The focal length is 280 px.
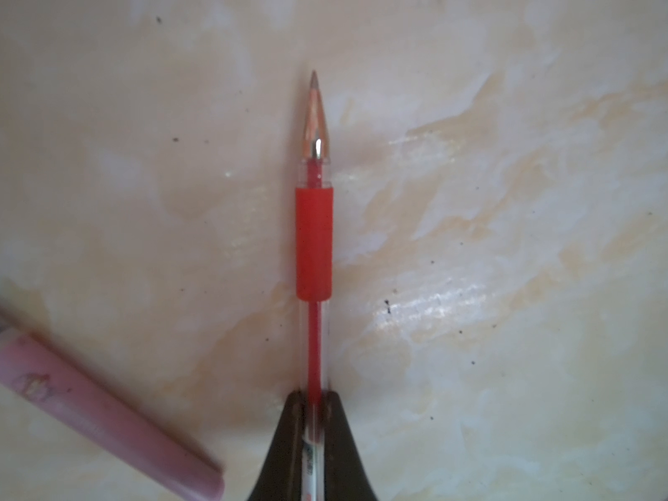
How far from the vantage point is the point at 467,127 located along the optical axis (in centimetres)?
8.1

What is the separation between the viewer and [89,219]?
7.4cm

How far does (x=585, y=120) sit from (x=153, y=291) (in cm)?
13.4

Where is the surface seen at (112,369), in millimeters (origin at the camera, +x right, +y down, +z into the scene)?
(-72, 36, 86)

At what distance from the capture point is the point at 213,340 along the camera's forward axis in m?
0.088

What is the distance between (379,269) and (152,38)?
8.4cm

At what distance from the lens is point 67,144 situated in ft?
0.226

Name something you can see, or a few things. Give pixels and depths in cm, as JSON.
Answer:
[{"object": "red pen", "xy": [314, 242], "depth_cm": 7.7}]

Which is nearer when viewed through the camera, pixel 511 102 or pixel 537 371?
pixel 511 102

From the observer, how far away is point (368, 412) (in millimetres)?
102

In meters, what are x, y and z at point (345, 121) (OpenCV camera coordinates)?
(0.003, -0.033, 0.077)

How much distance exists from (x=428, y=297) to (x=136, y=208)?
0.091 m

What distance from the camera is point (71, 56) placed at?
2.53 inches

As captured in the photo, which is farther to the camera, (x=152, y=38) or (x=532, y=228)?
(x=532, y=228)

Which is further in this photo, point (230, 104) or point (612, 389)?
point (612, 389)

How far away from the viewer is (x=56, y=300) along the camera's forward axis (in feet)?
0.257

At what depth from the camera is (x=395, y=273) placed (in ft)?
0.294

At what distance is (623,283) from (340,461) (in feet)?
0.346
